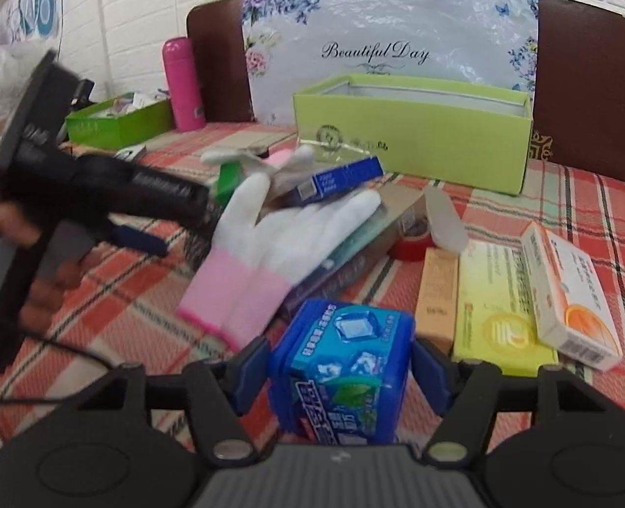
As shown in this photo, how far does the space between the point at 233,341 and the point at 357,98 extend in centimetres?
29.5

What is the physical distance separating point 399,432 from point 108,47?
110.9cm

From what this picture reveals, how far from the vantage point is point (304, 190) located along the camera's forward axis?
287 mm

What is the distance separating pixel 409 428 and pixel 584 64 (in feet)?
1.626

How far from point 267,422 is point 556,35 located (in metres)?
0.539

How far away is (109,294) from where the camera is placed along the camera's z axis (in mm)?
281

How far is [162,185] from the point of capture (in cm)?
19.8

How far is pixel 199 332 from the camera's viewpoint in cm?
24.0

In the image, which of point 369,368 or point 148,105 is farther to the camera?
point 148,105

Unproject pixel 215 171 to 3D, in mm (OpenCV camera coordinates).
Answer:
(-131, -110, 471)

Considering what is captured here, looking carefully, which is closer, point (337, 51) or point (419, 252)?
point (419, 252)

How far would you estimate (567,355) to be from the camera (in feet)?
0.624

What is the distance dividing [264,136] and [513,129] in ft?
1.263

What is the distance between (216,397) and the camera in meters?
0.076

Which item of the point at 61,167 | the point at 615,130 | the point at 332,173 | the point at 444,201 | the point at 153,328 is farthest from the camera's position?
the point at 615,130

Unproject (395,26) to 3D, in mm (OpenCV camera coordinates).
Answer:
(115, -332, 452)

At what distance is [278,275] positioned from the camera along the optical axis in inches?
9.33

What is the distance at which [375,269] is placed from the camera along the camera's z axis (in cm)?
28.2

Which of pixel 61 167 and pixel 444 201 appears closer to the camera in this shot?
pixel 61 167

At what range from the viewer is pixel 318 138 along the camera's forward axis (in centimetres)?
43.9

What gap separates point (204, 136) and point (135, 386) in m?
0.608

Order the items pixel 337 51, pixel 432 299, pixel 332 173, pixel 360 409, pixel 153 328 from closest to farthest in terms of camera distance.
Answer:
pixel 360 409 → pixel 432 299 → pixel 153 328 → pixel 332 173 → pixel 337 51

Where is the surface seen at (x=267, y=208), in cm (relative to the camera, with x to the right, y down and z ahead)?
(-3.9, -3.9, 31.3)
